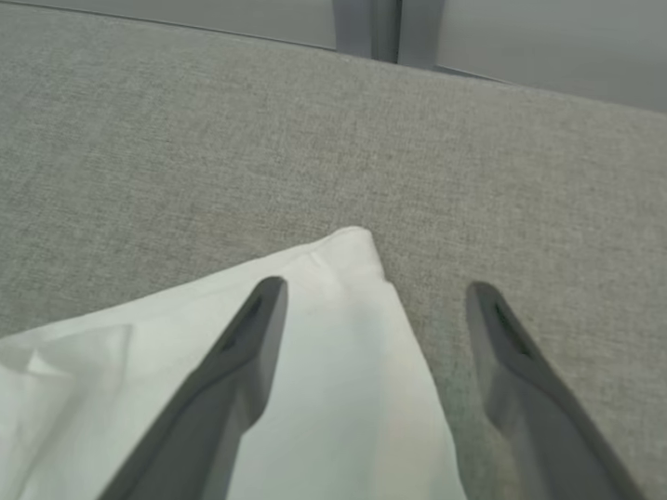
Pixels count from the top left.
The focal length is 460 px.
Tell me the distance between the camera and the spot at [209, 92]. Measure in inches. Answer in JSON.
Answer:
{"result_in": 7.0}
i need the depth for the sleeve at [344, 402]
Measure in inches. Answer in JSON.
Answer:
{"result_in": 4.9}
For the spot at [620, 364] and the spot at [534, 175], which is farther from the camera? Answer in JSON.
Answer:
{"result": "spot at [534, 175]"}
Note to self: check how much farther the spot at [55, 112] is from the camera than the spot at [461, 348]. Measure in inches. Answer in JSON.
Answer:
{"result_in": 1.9}
how far is the sleeve at [344, 402] from the spot at [55, 112] in real life
Measure in inches. Answer in JSON.
Answer:
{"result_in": 5.9}
Would you say the spot at [14, 351] sits under 10 inches away from the camera? Answer in JSON.
Answer:
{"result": true}
How far is the spot at [45, 262] from where the picture was taken in inches? Answer in JSON.
Answer:
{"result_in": 5.9}
